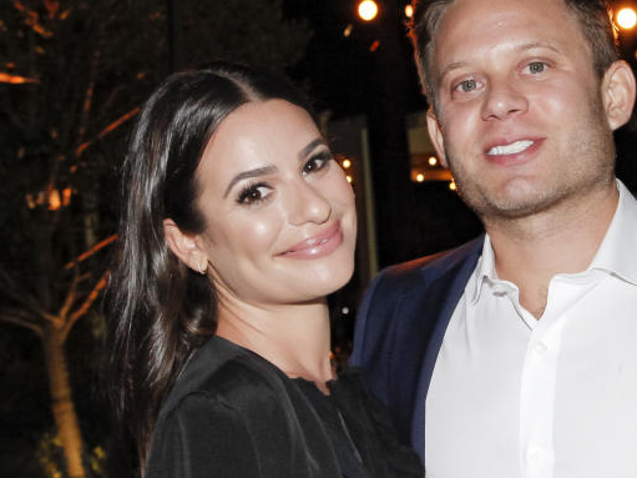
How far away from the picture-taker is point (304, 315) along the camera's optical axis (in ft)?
8.26

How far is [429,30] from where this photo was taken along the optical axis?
260cm

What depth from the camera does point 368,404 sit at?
2511 millimetres

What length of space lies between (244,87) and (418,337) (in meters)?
0.71

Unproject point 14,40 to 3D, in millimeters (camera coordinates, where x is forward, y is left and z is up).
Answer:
(8069, 2186, 1428)

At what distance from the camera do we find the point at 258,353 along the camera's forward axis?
93.7 inches

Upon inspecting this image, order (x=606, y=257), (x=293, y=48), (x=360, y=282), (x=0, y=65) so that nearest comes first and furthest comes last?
(x=606, y=257), (x=0, y=65), (x=293, y=48), (x=360, y=282)

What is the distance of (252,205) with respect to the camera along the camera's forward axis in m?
2.35

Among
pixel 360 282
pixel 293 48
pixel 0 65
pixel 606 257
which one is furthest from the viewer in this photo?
pixel 360 282

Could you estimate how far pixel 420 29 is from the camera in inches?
104

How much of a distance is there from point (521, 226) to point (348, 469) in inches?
24.9

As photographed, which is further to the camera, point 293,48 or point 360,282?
point 360,282

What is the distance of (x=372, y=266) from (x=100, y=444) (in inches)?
145

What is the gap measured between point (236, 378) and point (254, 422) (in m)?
0.11

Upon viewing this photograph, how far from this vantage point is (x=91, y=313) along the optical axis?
9.38 meters

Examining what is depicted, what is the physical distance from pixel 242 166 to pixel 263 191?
71 millimetres

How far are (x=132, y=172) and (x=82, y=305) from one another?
6.52 m

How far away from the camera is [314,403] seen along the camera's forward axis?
227cm

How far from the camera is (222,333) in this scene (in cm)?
247

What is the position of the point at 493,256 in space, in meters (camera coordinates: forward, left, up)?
(2.55, -0.40, -0.04)

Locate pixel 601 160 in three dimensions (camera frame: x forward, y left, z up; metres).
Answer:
(2.35, -0.60, 0.17)

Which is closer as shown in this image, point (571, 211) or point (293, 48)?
point (571, 211)

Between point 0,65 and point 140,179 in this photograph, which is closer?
point 140,179
